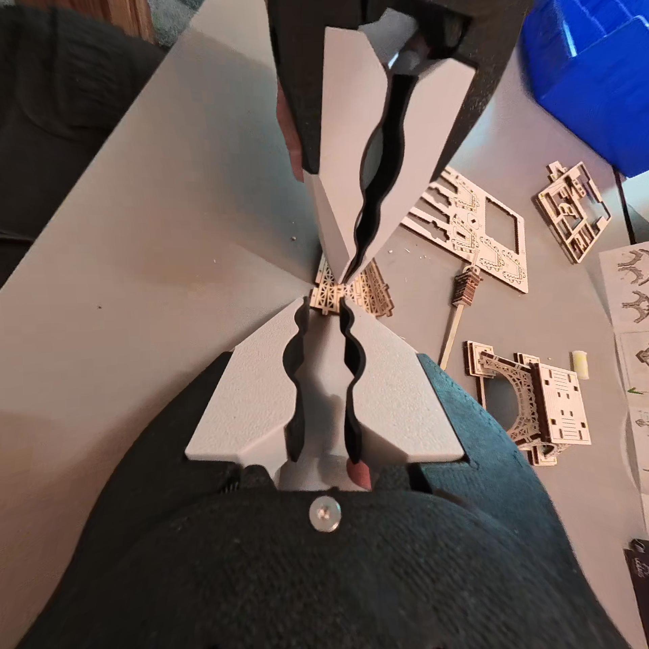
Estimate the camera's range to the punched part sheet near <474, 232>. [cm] Close to 24.1 centimetres.
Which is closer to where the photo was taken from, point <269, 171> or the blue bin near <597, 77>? Should be point <269, 171>.
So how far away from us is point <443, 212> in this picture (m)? That's 0.229 metres.
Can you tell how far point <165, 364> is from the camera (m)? About 0.121 metres.
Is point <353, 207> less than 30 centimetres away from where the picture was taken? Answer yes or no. yes
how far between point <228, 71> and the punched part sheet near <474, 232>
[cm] Around 22.0 centimetres.
